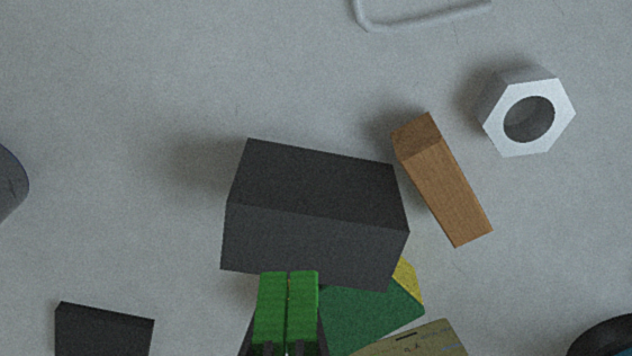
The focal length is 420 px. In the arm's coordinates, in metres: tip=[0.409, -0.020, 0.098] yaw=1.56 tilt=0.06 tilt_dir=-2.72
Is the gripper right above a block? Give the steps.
Block: pixel (314, 216)
Where the gripper would land: (305, 123)
Gap right in the image ≈ 0.006 m
Gap up in the image ≈ -0.016 m
Image right, in the arm's axes = (cos(yaw), sin(yaw)) = (cos(1.56), sin(1.56)) = (0.011, 1.000)
Image up, in the arm's axes = (-sin(yaw), cos(yaw)) = (-1.000, 0.011)
Move = gap right * image right + gap up * image up = 0.006 * (0.011, 1.000) + (-0.016) * (-1.000, 0.011) = (0.016, 0.006) m
Target = tip + move = (0.409, -0.020) + (0.016, 0.006) = (0.425, -0.014) m
Distance to move = sqrt(0.016^2 + 0.006^2) = 0.017 m
Lined up (within 0.02 m)? 0.017 < 0.02, so yes
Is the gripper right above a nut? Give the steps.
Nut: pixel (536, 124)
Where the gripper would land: (305, 123)
Gap right in the image ≈ 0.119 m
Gap up in the image ≈ 0.003 m
Image right, in the arm's axes = (cos(yaw), sin(yaw)) = (cos(1.56), sin(1.56)) = (0.011, 1.000)
Image up, in the arm's axes = (-sin(yaw), cos(yaw)) = (-1.000, 0.011)
Move = gap right * image right + gap up * image up = 0.119 * (0.011, 1.000) + 0.003 * (-1.000, 0.011) = (-0.002, 0.119) m
Target = tip + move = (0.409, -0.020) + (-0.002, 0.119) = (0.407, 0.099) m
Distance to move = sqrt((-0.002)^2 + 0.119^2) = 0.119 m
Lined up (within 0.02 m)? 0.119 >= 0.02, so no
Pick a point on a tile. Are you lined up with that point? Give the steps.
Tile: pixel (101, 339)
Where the gripper would land: (305, 123)
Gap right in the image ≈ -0.151 m
Gap up in the image ≈ -0.163 m
Image right, in the arm's axes = (cos(yaw), sin(yaw)) = (cos(1.56), sin(1.56)) = (0.011, 1.000)
Image up, in the arm's axes = (-sin(yaw), cos(yaw)) = (-1.000, 0.011)
Move = gap right * image right + gap up * image up = -0.151 * (0.011, 1.000) + (-0.163) * (-1.000, 0.011) = (0.161, -0.153) m
Target = tip + move = (0.409, -0.020) + (0.161, -0.153) = (0.570, -0.173) m
Distance to move = sqrt(0.161^2 + (-0.153)^2) = 0.222 m
Lined up (within 0.02 m)? 0.222 >= 0.02, so no
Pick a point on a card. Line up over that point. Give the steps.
Card: pixel (408, 353)
Where the gripper would land: (305, 123)
Gap right in the image ≈ 0.074 m
Gap up in the image ≈ -0.197 m
Image right, in the arm's axes = (cos(yaw), sin(yaw)) = (cos(1.56), sin(1.56)) = (0.011, 1.000)
Image up, in the arm's axes = (-sin(yaw), cos(yaw)) = (-1.000, 0.011)
Move = gap right * image right + gap up * image up = 0.074 * (0.011, 1.000) + (-0.197) * (-1.000, 0.011) = (0.198, 0.072) m
Target = tip + move = (0.409, -0.020) + (0.198, 0.072) = (0.607, 0.052) m
Distance to move = sqrt(0.198^2 + 0.072^2) = 0.211 m
Lined up to begin with (within 0.02 m)? 0.211 >= 0.02, so no
